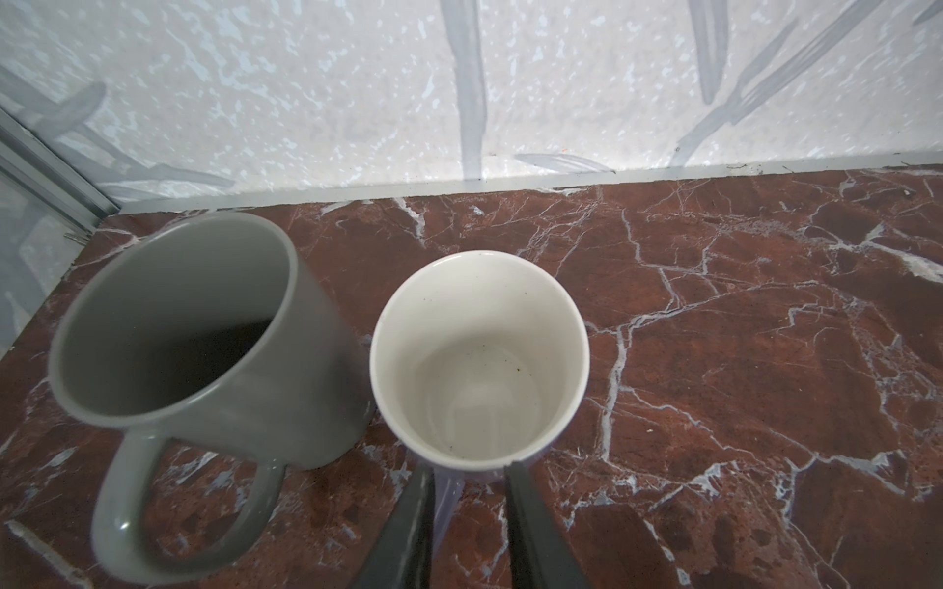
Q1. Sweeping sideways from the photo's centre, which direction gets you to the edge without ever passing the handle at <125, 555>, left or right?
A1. Right

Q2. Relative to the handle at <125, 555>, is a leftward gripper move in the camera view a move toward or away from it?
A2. Toward

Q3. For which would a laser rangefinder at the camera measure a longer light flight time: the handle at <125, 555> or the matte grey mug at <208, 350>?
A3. The matte grey mug

